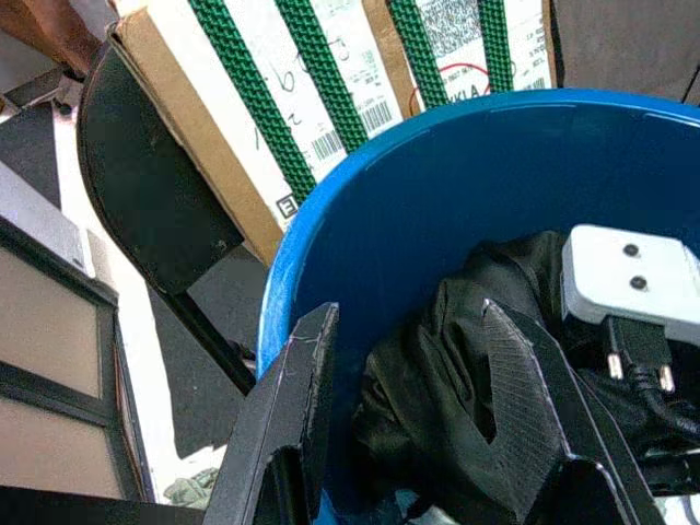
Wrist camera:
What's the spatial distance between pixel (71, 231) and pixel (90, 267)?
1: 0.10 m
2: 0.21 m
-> 1
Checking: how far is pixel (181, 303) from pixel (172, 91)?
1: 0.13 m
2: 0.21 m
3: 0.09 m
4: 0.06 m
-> 2
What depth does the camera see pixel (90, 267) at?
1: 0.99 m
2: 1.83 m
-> 1
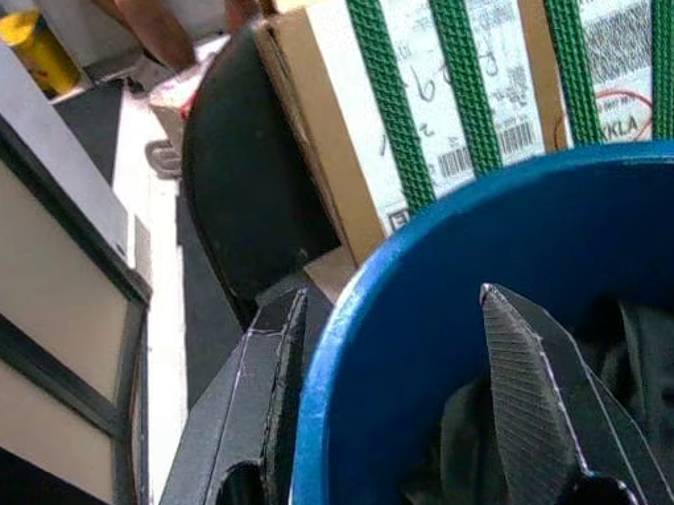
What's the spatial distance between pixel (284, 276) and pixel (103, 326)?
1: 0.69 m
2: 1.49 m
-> 1
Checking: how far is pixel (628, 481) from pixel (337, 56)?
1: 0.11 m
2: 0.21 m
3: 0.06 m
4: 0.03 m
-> 2
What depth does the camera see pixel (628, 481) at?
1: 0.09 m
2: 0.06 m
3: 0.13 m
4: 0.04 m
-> 2
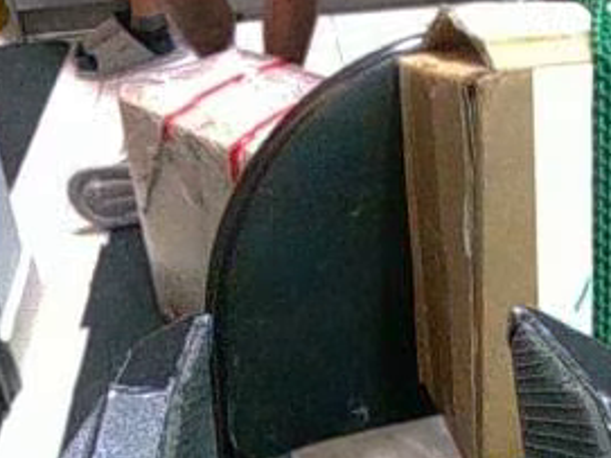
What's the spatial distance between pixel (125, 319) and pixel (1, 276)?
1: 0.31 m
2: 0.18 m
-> 2
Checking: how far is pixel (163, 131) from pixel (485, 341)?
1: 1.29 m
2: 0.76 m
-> 2
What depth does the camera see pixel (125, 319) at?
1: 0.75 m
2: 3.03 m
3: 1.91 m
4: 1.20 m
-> 4
